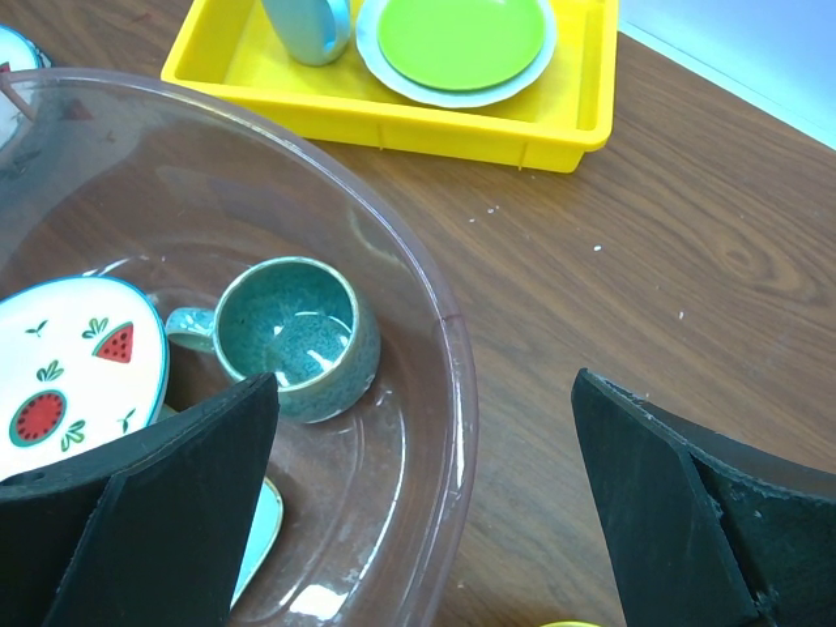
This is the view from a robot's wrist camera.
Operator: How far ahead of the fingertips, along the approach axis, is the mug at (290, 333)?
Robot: 0.163 m
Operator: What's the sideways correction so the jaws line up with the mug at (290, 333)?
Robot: 0.105 m left
